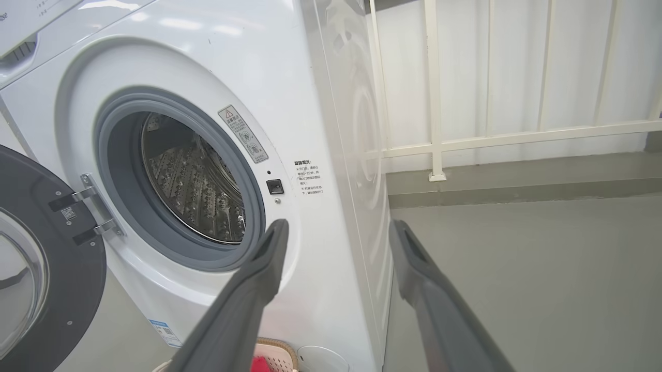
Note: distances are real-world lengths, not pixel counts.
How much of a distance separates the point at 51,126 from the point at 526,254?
3.654 ft

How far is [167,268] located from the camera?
1.696ft

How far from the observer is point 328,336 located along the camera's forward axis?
0.435 metres

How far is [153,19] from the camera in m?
0.274

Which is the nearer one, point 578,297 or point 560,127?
point 578,297

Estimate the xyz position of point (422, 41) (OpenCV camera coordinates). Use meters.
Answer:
(0.316, -0.491, 0.851)

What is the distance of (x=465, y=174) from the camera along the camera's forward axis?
105.2cm

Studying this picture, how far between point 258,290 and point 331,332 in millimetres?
423

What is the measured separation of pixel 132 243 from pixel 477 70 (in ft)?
3.655

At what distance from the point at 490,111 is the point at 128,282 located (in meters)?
1.204

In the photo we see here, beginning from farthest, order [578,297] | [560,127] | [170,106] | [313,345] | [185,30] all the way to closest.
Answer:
[560,127]
[578,297]
[313,345]
[170,106]
[185,30]

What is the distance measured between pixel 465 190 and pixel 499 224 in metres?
0.172

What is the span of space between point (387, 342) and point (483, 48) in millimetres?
941

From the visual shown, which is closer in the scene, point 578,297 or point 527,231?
point 578,297

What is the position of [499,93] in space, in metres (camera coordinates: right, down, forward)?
(0.604, -0.325, 0.884)

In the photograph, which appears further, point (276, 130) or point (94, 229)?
point (94, 229)

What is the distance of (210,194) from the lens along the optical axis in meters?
0.713

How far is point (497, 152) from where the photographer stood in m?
1.009

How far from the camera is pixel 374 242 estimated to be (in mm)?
492

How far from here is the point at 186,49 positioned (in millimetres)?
280

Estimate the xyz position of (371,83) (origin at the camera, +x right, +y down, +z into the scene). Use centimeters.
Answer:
(9.0, -22.0, 54.9)

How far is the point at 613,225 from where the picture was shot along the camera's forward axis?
28.29 inches

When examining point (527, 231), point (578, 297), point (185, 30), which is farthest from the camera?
point (527, 231)
